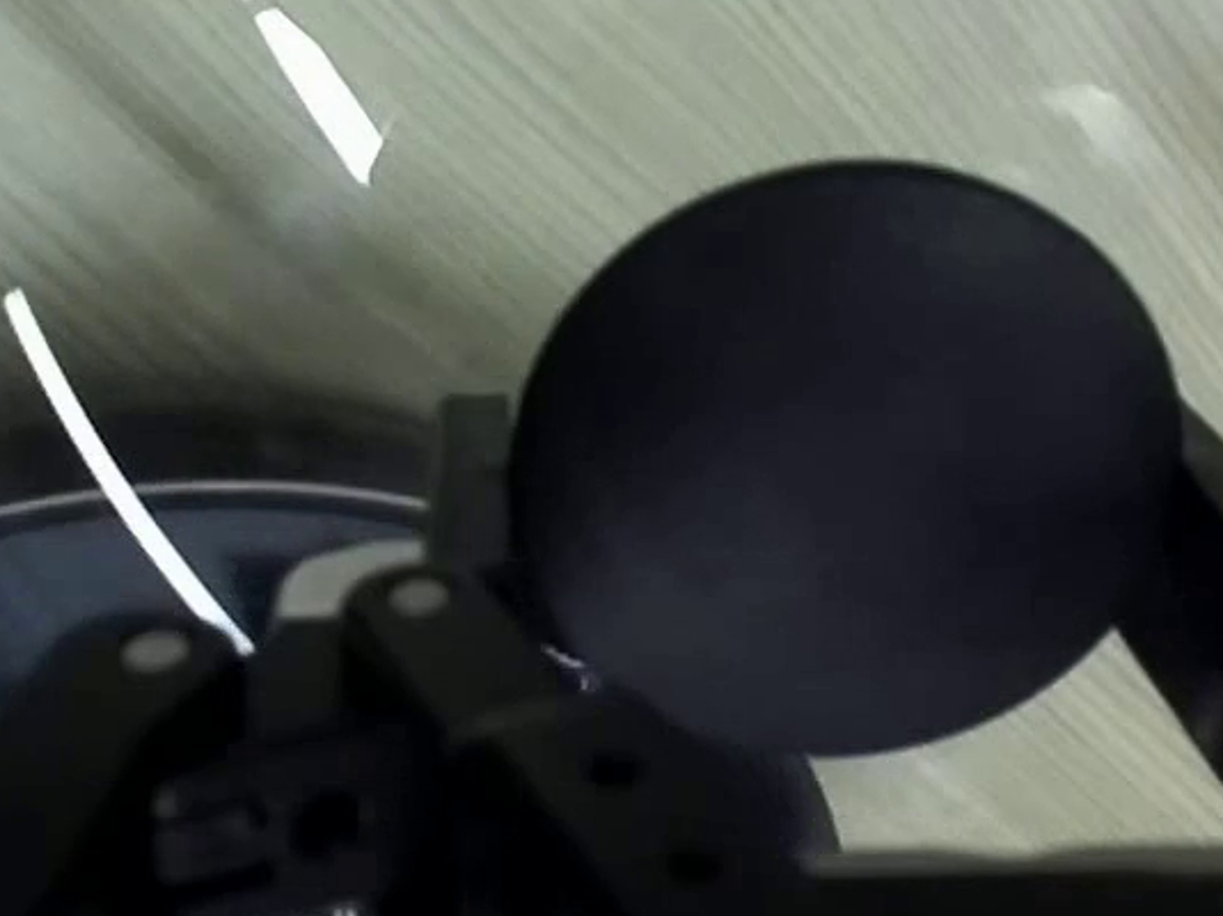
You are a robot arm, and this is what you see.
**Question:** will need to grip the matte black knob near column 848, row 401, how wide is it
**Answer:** Roughly 5.7 cm

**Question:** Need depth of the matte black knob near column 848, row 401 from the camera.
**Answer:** Roughly 14.3 cm

